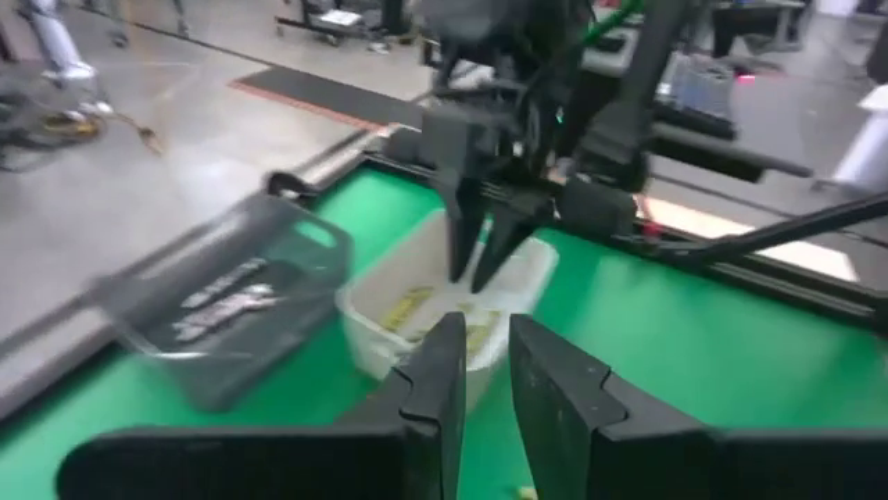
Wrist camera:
**Lateral offset, tool tip to the white bin at column 411, row 268?**
left by 50 millimeters

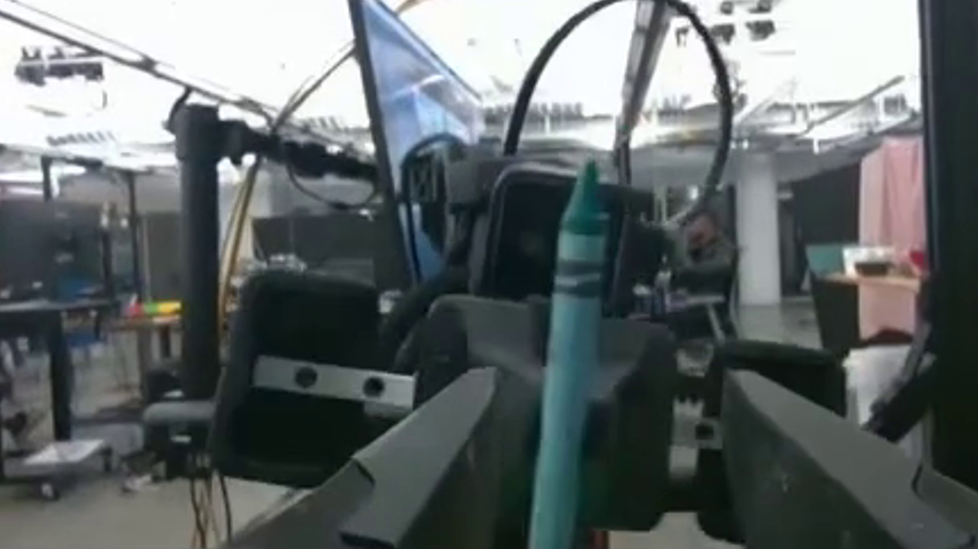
**Lateral offset, tool tip to the blue crayon?**
left by 5 millimeters

